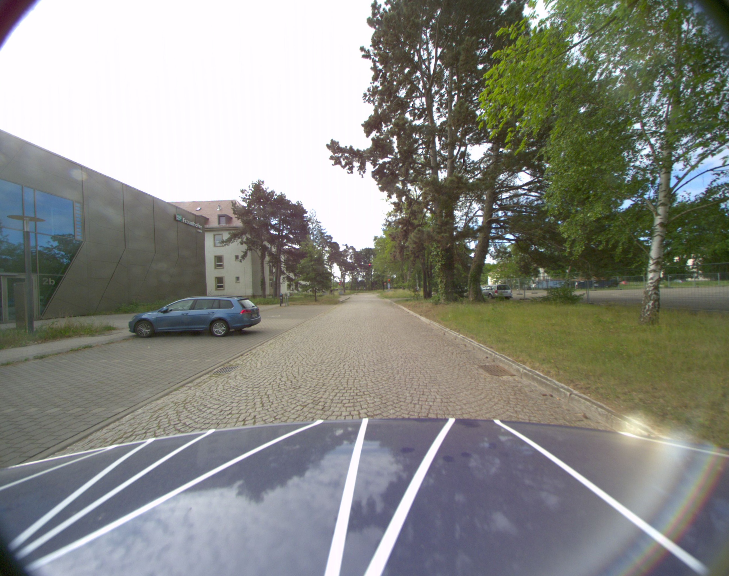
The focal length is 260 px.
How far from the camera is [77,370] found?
19.7 ft

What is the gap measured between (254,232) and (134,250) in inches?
903

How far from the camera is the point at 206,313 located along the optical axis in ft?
30.3

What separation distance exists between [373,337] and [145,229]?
23.5 m

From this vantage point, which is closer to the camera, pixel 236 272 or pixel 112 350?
pixel 112 350

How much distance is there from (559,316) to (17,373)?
15813mm

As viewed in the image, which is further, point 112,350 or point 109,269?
point 109,269

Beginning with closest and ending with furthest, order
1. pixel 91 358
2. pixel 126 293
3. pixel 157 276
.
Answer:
pixel 91 358, pixel 126 293, pixel 157 276

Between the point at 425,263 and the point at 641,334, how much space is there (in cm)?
2027

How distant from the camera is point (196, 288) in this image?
90.3ft

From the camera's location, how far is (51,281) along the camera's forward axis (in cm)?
1492

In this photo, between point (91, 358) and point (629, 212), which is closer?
point (91, 358)

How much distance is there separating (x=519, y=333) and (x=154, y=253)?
27483mm

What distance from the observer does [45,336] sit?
887cm

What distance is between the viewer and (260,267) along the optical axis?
44.1m

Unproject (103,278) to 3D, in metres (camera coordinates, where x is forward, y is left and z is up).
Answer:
(17.87, 18.34, 0.84)

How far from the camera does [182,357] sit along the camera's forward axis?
23.4ft

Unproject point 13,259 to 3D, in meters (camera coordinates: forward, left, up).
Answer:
(28.57, 39.29, 3.46)

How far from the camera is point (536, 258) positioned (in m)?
18.0

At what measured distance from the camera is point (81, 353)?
7419mm

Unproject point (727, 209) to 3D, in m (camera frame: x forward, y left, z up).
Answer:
(6.23, -8.80, 1.97)

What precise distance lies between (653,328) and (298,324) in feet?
41.9

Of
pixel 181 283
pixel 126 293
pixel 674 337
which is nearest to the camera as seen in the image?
pixel 674 337
